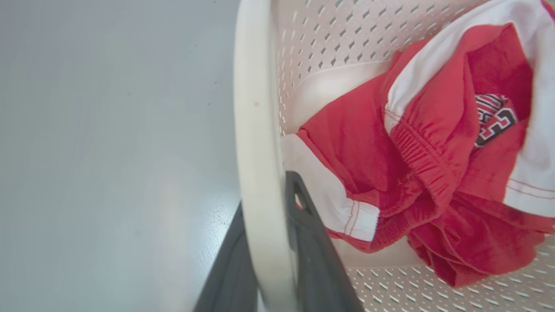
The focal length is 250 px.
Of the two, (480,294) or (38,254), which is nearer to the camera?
(480,294)

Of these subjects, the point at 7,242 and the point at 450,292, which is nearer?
the point at 450,292

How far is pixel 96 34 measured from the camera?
0.738 ft

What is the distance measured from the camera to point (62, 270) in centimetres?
21.3

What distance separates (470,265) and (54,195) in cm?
33.9

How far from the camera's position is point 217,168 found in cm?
22.2

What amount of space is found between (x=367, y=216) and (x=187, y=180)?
6.03 inches

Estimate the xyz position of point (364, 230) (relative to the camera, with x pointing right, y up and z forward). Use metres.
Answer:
(0.052, -0.045, 0.150)

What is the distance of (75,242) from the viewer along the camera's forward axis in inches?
8.46

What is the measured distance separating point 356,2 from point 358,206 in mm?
126

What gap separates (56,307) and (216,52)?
26.6cm

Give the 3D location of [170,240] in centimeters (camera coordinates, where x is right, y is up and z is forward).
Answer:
(-9.3, -7.3, 21.8)

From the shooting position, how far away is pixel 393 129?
16.4 centimetres

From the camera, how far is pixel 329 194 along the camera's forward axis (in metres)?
0.153

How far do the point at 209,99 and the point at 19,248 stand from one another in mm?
216

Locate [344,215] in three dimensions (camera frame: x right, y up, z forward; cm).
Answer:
(4.1, -3.6, 15.2)

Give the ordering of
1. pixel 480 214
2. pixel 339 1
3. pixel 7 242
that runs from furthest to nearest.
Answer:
pixel 7 242 > pixel 480 214 > pixel 339 1

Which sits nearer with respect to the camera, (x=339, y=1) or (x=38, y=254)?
(x=339, y=1)

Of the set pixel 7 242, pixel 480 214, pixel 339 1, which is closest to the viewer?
pixel 339 1

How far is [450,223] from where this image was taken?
6.97 inches

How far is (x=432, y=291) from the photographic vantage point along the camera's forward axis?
175mm

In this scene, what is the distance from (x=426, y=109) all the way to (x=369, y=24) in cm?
7.2

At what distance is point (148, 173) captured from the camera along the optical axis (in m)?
0.220
